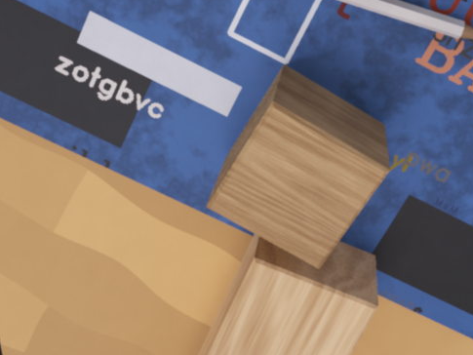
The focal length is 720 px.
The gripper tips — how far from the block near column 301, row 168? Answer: Approximately 0.16 meters.
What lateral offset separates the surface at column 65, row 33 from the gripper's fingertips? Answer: From here, 0.11 meters left.
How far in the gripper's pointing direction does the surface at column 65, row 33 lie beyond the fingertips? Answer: Something like 0.20 meters.
